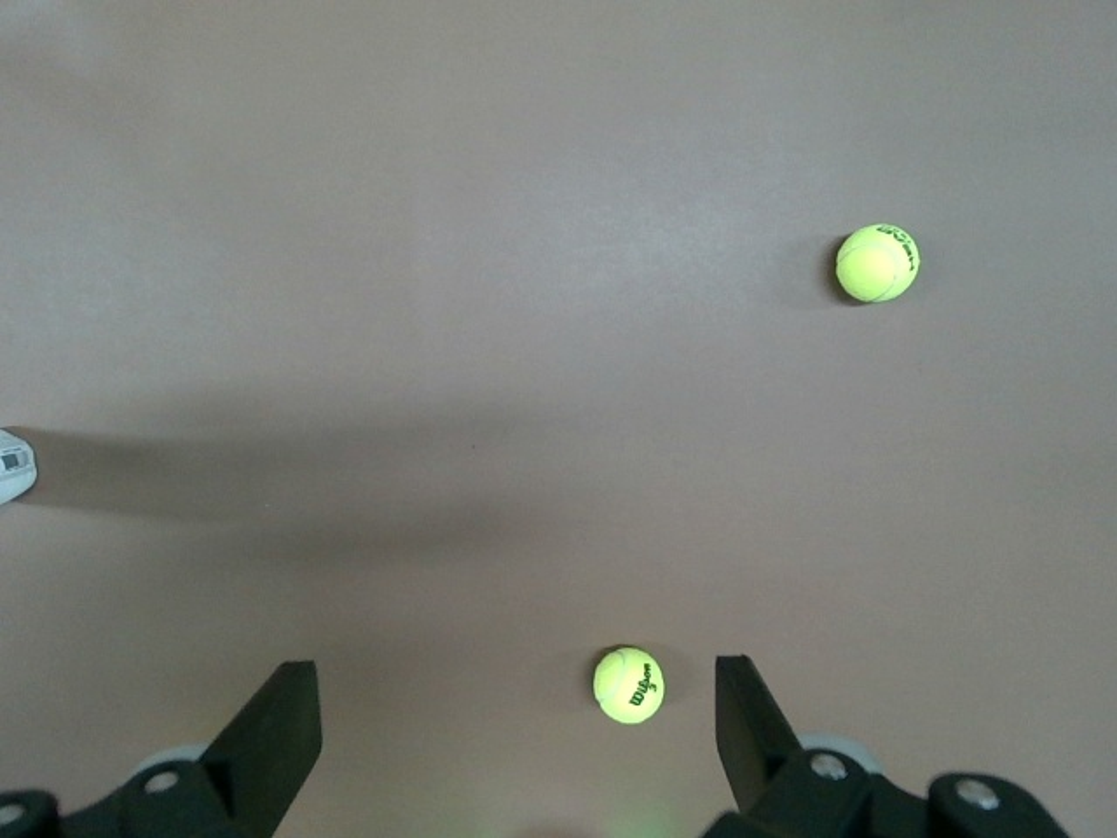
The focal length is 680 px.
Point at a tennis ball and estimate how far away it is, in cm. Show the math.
Position in the image: (629, 685)
Edges: (619, 649), (638, 723)
Size in pixels = √((638 − 619)² + (723 − 649)²) = 76 px
Actual size ≈ 6.9 cm
Depth = focal length × actual size ÷ size in pixels = 680 × 6.9 ÷ 76 = 61.7 cm
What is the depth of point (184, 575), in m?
0.67
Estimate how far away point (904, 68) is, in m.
0.60
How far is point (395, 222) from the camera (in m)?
0.62
